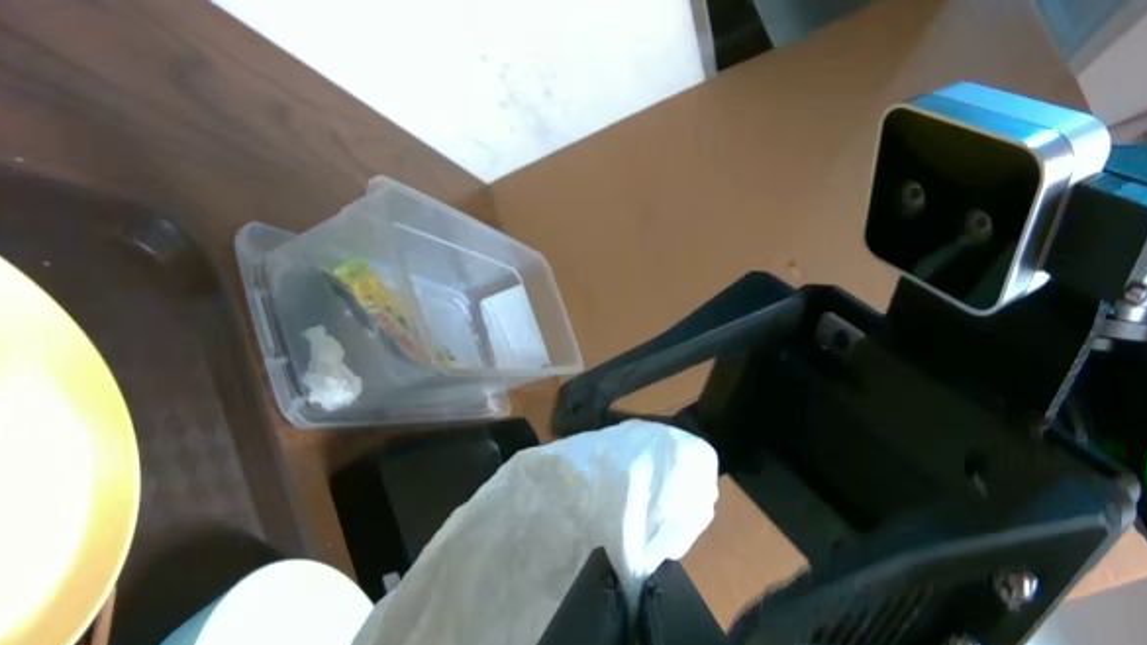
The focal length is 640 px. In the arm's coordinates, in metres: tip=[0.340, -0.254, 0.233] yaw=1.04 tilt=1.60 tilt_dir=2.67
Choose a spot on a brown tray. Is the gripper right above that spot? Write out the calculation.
Brown tray: at (106, 255)
Going straight down, the gripper lands at: (618, 578)
Gap right in the image ~ -0.095 m
Gap up in the image ~ 0.229 m
Image right, in the arm's axes = (cos(yaw), sin(yaw)) = (cos(1.04), sin(1.04)) = (0.506, 0.862)
Image up, in the arm's axes = (-sin(yaw), cos(yaw)) = (-0.862, 0.506)
Move = gap right * image right + gap up * image up = -0.095 * (0.506, 0.862) + 0.229 * (-0.862, 0.506) = (-0.245, 0.034) m
Goal = tip + move = (0.340, -0.254) + (-0.245, 0.034) = (0.095, -0.220) m
Length of the move = sqrt((-0.245)**2 + 0.034**2) = 0.247 m
Lined up (within 0.02 m)? 0.247 >= 0.02, so no
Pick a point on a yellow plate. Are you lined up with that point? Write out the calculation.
Yellow plate: at (63, 440)
Going straight down, the gripper lands at: (618, 578)
Gap right in the image ~ -0.033 m
Gap up in the image ~ 0.147 m
Image right, in the arm's axes = (cos(yaw), sin(yaw)) = (cos(1.04), sin(1.04)) = (0.506, 0.862)
Image up, in the arm's axes = (-sin(yaw), cos(yaw)) = (-0.862, 0.506)
Move = gap right * image right + gap up * image up = -0.033 * (0.506, 0.862) + 0.147 * (-0.862, 0.506) = (-0.143, 0.046) m
Goal = tip + move = (0.340, -0.254) + (-0.143, 0.046) = (0.197, -0.208) m
Length of the move = sqrt((-0.143)**2 + 0.046**2) = 0.150 m
Lined up (within 0.02 m)? 0.150 >= 0.02, so no
